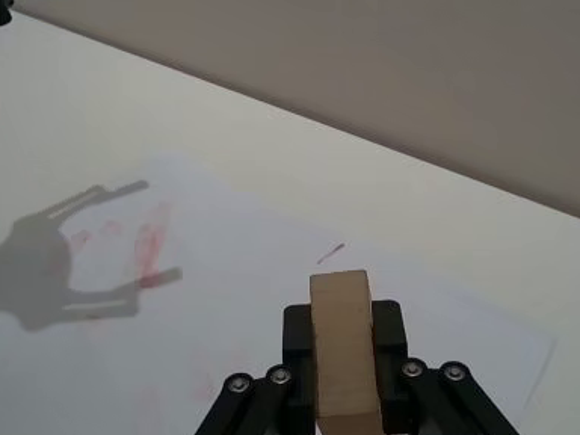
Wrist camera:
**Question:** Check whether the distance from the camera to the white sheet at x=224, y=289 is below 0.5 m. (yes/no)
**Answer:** yes

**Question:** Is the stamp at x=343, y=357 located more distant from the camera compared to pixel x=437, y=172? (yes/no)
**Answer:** no

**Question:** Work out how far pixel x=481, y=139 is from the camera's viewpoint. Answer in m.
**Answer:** The distance from the camera to pixel x=481, y=139 comes out to 0.393 m.

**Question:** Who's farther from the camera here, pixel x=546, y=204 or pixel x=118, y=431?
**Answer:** Of pixel x=546, y=204 and pixel x=118, y=431, the one farther from the camera is pixel x=546, y=204.

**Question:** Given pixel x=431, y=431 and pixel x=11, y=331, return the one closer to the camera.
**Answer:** In this photo, of pixel x=431, y=431 and pixel x=11, y=331, the one closer to the camera is pixel x=431, y=431.

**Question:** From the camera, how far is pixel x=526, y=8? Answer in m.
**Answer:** From where the picture was taken, pixel x=526, y=8 is about 0.320 m away.

